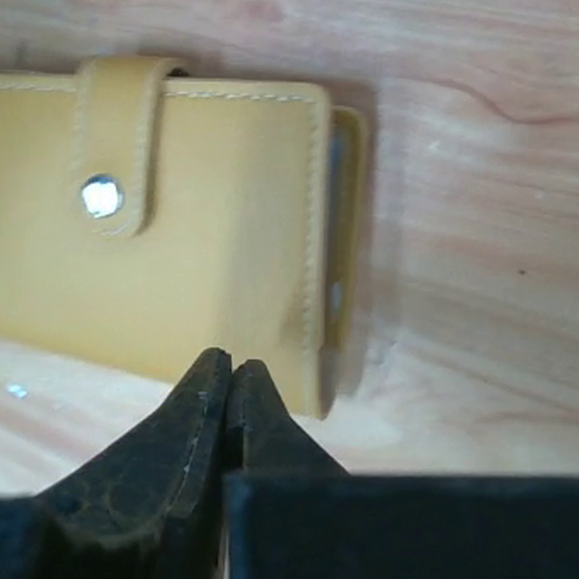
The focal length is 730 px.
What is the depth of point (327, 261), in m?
0.160
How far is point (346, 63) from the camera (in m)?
0.160
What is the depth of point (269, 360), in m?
0.169
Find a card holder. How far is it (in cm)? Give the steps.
Pixel: (155, 188)
Edges: (116, 366), (171, 60)
Apparent size = √((171 - 116)² + (366 - 60)²) = 311 px
Physical size ≈ 7.7 cm
Depth = focal length × physical size / apparent size = 730 × 7.7 / 311 = 18.1 cm
